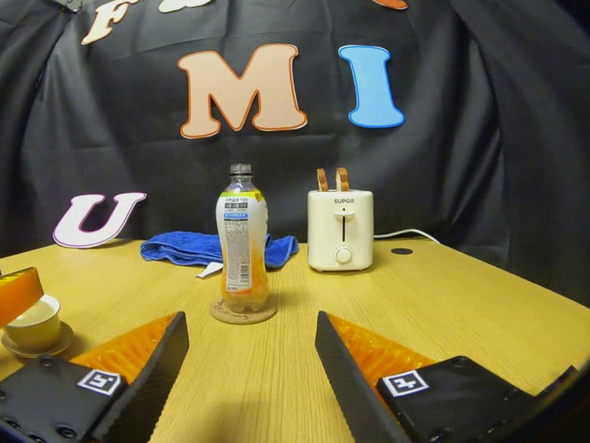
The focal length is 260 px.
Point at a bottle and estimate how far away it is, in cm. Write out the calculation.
Location: (241, 203)
Endpoints: (220, 238), (266, 237)
Span in pixels = sqrt((266 - 220)**2 + (238 - 237)**2) = 46 px
Physical span ~ 5.5 cm
Depth = focal length * physical span / span in pixels = 260 * 5.5 / 46 = 31.1 cm
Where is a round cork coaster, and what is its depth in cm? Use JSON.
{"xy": [222, 313], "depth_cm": 32.8}
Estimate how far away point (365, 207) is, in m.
0.444
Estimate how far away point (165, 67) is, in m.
0.737
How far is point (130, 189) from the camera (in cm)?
81.5
